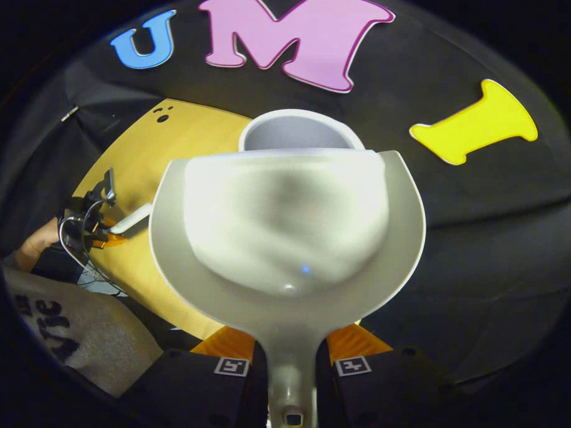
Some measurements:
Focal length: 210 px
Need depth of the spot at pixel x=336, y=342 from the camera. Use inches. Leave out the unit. 3.3
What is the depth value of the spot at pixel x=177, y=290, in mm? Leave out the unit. 104
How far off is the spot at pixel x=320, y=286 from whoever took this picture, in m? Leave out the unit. 0.144
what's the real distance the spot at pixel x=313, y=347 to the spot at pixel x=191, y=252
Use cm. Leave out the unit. 12.3
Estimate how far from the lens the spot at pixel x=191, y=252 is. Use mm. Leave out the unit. 150
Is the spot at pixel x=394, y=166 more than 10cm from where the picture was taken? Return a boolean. true
